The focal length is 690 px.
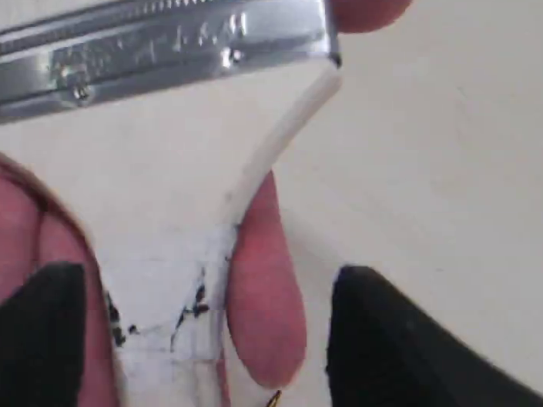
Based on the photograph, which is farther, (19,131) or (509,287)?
(509,287)

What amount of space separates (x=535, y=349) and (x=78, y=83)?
0.745 feet

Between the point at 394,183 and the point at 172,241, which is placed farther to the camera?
the point at 394,183

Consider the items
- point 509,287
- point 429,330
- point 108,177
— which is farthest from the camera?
point 509,287

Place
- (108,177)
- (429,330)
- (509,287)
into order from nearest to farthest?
1. (429,330)
2. (108,177)
3. (509,287)

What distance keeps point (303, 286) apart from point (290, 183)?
0.173ft

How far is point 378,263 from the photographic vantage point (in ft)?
0.991

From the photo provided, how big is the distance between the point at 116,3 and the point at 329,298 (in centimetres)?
19.3

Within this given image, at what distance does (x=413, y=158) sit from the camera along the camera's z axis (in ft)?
1.097

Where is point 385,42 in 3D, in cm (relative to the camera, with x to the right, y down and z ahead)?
(6.1, -8.7, 37.6)

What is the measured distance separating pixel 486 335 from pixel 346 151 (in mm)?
102

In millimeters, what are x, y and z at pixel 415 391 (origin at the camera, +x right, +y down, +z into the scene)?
(17, 22, 84)

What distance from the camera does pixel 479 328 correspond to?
0.948ft

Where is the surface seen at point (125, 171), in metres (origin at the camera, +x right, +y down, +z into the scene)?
(-0.025, -0.005, 0.118)

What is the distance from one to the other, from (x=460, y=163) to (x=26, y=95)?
24.8cm

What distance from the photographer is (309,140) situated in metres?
0.337

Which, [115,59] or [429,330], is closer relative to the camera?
[429,330]

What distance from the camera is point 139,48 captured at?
0.393ft

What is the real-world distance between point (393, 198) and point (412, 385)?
24.0cm

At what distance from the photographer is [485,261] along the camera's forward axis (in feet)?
1.004

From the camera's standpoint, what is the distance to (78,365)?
11.2 centimetres

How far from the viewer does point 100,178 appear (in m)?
0.119

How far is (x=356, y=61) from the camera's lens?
367 millimetres
